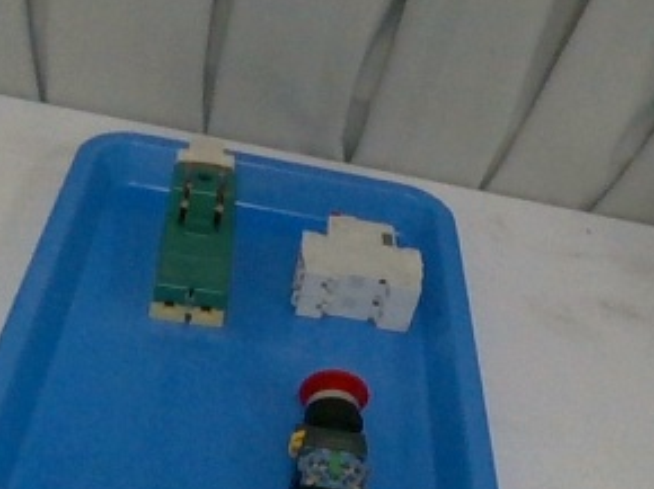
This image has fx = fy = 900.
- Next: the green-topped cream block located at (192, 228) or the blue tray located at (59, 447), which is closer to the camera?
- The blue tray.
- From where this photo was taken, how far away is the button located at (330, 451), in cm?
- 44.8cm.
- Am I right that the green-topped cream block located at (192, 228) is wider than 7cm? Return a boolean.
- False
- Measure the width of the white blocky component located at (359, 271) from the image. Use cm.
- 7.6cm.
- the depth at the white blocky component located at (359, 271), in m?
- 0.547m.
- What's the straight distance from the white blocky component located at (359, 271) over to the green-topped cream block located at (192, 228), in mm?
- 105mm.
